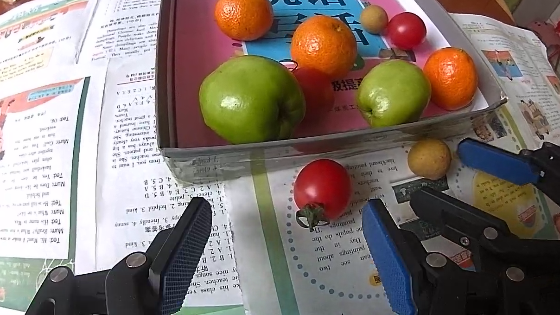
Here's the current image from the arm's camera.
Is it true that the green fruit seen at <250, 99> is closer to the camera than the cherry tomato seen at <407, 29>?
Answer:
yes
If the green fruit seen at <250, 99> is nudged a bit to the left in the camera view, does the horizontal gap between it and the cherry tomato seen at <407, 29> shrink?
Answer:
no
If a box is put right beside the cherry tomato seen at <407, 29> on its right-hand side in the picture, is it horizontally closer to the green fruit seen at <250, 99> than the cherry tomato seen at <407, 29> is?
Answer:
no
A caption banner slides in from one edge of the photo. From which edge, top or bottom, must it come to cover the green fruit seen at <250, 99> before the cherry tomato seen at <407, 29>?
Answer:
bottom
